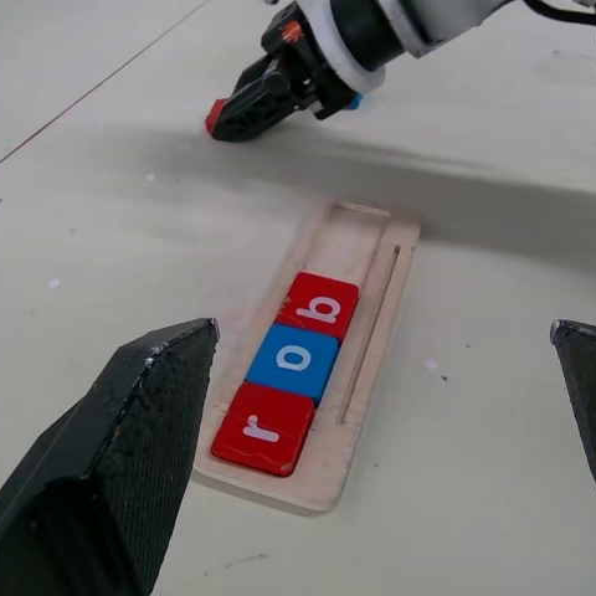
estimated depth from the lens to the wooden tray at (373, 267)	24.2 centimetres.
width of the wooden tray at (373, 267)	6.1 centimetres.
